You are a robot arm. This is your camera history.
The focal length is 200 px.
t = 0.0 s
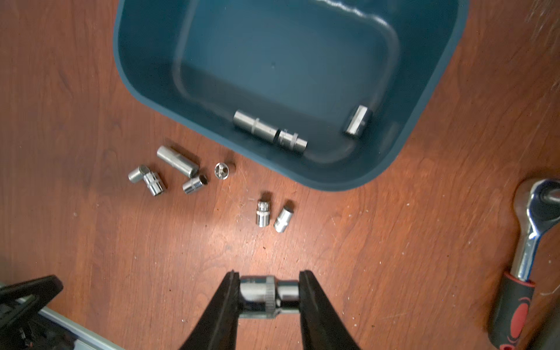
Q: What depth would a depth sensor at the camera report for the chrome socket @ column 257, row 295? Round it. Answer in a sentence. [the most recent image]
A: Seen from the camera, the chrome socket @ column 257, row 295 lies at a depth of 8 cm.
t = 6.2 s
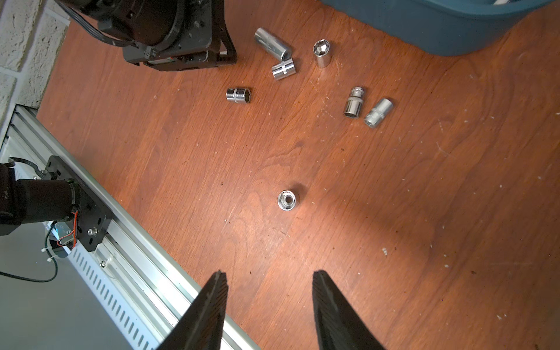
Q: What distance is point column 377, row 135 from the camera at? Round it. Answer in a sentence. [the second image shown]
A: The camera sees point column 377, row 135 at a depth of 19 cm.
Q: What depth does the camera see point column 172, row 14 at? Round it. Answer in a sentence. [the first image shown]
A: The distance between the lens and point column 172, row 14 is 21 cm.
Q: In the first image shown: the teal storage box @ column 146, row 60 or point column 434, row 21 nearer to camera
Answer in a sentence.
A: The teal storage box @ column 146, row 60 and point column 434, row 21 differ in depth, and the closer of them is point column 434, row 21.
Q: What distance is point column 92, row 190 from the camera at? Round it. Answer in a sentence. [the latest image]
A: The depth of point column 92, row 190 is 32 cm.
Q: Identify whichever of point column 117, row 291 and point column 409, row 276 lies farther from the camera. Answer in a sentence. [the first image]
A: Between point column 117, row 291 and point column 409, row 276, the one lying at greater depth is point column 117, row 291.
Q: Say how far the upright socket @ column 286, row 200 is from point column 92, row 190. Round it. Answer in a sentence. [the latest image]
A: In the real scene, the upright socket @ column 286, row 200 and point column 92, row 190 are separated by 34 cm, point to point.
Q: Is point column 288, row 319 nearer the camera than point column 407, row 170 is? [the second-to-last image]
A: no
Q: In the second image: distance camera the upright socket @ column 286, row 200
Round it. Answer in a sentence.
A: The z-distance from the camera to the upright socket @ column 286, row 200 is 21 cm.
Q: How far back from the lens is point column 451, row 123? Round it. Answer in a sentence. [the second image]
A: Looking through the camera, point column 451, row 123 is about 17 cm away.
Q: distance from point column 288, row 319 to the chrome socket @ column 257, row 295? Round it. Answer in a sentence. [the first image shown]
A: The real-world distance between point column 288, row 319 and the chrome socket @ column 257, row 295 is approximately 19 cm.
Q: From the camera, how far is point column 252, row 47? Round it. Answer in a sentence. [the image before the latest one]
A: The range from the camera to point column 252, row 47 is 21 cm.
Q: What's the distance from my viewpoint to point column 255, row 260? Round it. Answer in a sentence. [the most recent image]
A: The distance between the lens and point column 255, row 260 is 22 cm.
